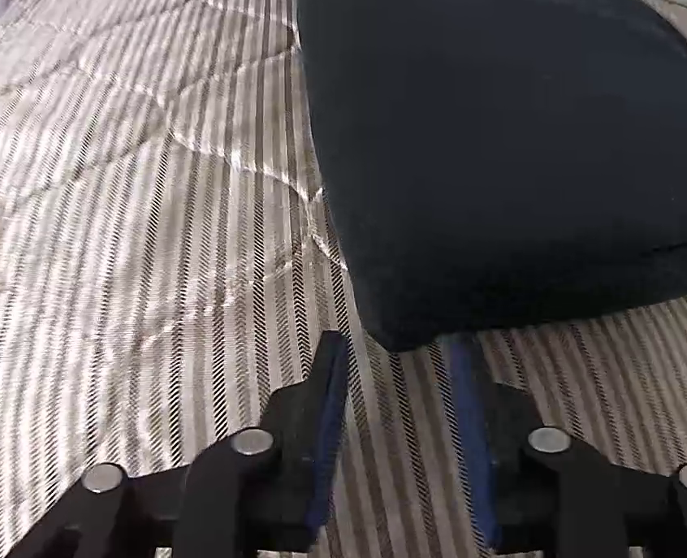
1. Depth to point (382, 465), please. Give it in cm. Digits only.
16.2
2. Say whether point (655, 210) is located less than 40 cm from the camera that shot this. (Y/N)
Y
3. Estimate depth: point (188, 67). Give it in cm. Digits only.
27.3
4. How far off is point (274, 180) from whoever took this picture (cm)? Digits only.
23.0
